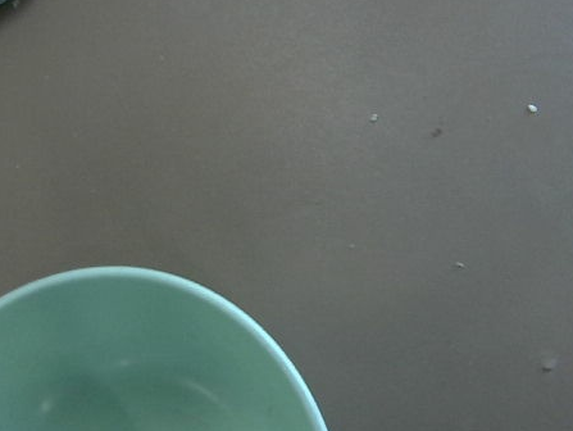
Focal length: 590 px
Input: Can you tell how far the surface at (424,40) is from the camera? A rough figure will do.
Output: about 25 cm
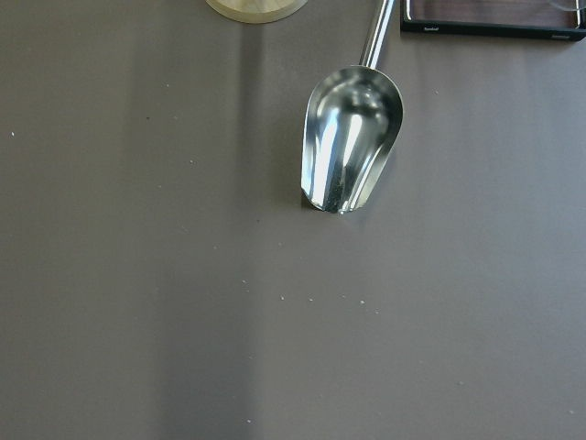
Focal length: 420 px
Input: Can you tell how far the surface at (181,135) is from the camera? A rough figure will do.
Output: about 46 cm
